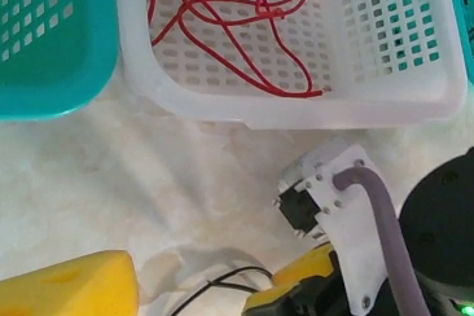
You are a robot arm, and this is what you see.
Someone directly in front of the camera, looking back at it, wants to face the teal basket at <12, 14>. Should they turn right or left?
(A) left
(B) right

B

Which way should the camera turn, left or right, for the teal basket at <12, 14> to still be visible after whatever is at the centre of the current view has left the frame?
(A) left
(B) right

A

